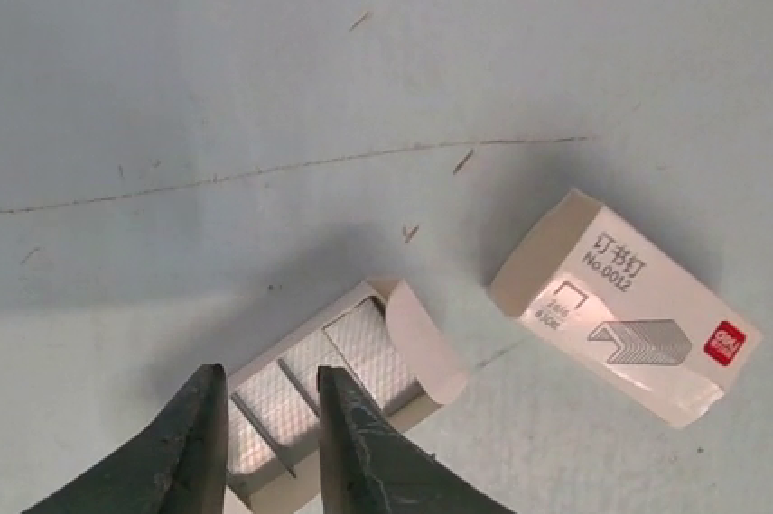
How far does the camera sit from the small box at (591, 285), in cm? Somewhere near 16.1 centimeters.
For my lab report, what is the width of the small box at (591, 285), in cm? I'd put it at 2.8 centimeters.
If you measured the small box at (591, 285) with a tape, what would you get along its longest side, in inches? Approximately 2.3 inches.
